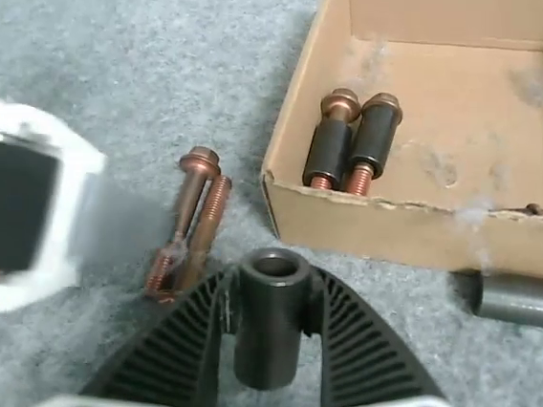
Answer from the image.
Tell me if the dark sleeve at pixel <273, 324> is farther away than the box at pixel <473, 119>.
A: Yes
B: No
B

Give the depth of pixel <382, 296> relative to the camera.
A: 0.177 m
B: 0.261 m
A

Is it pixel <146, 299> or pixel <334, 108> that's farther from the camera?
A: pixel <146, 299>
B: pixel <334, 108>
B

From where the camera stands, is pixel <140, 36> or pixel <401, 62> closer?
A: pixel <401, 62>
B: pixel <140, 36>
A

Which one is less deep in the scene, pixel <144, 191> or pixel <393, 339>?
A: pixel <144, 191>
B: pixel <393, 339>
B

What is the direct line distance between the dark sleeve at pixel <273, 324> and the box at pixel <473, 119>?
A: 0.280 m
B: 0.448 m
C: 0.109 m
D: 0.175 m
D

